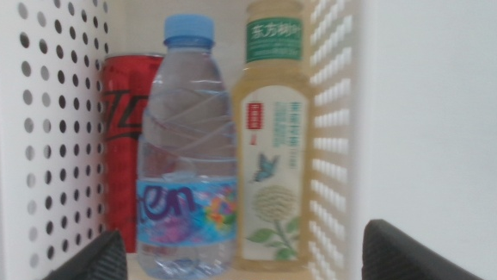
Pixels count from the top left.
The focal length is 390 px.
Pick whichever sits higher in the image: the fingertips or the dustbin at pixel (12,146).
the dustbin at pixel (12,146)

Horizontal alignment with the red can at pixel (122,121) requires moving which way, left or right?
left

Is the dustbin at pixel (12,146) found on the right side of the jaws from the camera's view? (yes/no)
no

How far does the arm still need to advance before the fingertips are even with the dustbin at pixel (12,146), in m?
0.091 metres

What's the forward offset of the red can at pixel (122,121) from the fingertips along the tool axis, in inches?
6.5 inches

